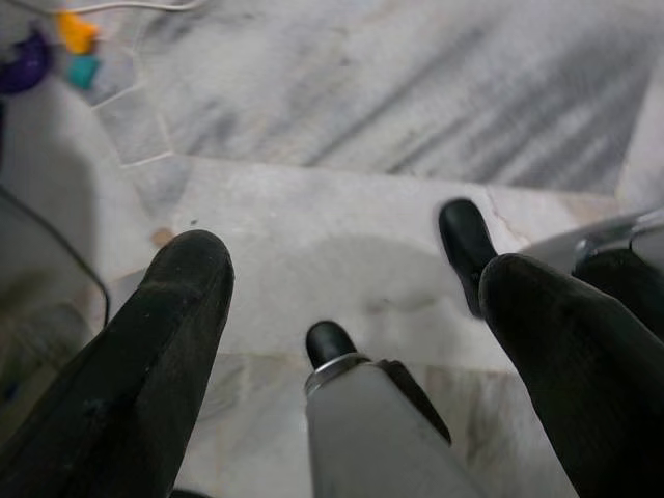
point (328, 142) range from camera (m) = 0.653
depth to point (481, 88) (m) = 0.665
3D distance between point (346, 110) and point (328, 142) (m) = 0.057
